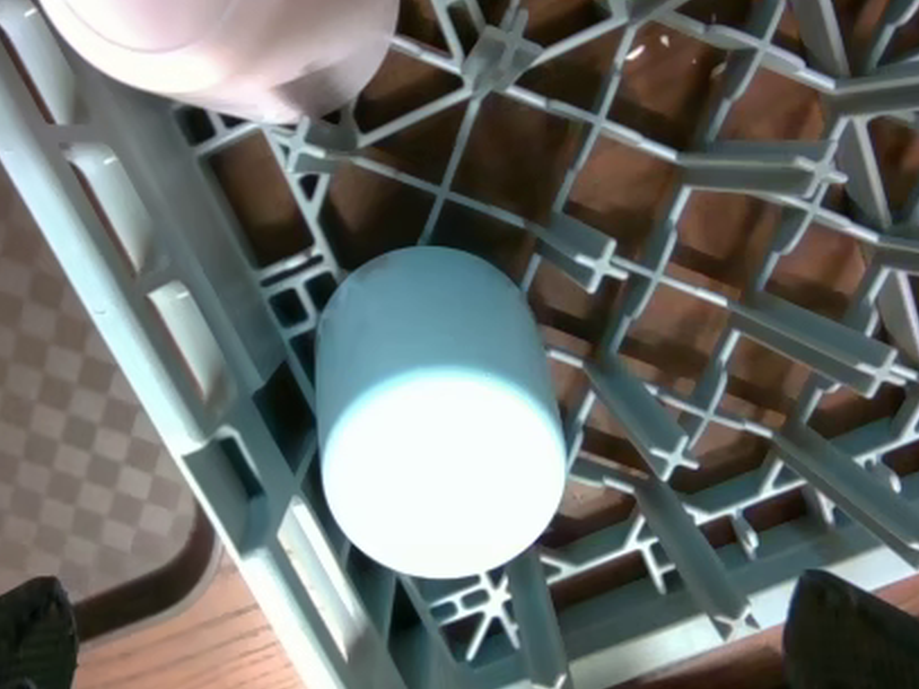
Would you need to add to the pink cup seen at (217, 21)'s x-coordinate to reach the centre's x? Return JSON.
=> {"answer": "yes"}
Which side of the pink cup seen at (217, 21) do I nudge, right or left, so it ends up closer to the middle of the image? Return JSON.
=> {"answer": "left"}
If you slide a card upward over the picture from the bottom, which of the pink cup seen at (217, 21) or the light blue cup seen at (439, 414) disappears later? Return JSON.
=> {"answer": "the pink cup"}
If the image is read out row by row starting from the top, is the pink cup seen at (217, 21) reached before the light blue cup seen at (439, 414)? Return JSON.
=> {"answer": "yes"}
